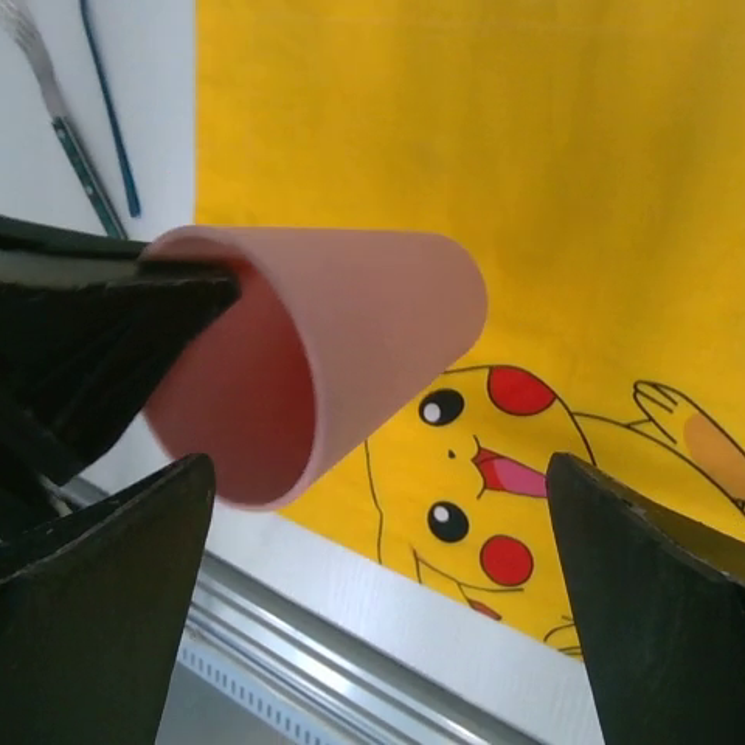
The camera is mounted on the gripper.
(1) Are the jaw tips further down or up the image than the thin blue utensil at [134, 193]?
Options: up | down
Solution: down
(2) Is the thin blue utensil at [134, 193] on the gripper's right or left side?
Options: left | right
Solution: left
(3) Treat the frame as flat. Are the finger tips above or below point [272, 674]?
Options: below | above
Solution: above
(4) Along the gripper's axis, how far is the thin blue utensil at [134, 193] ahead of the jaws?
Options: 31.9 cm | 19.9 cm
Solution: 31.9 cm
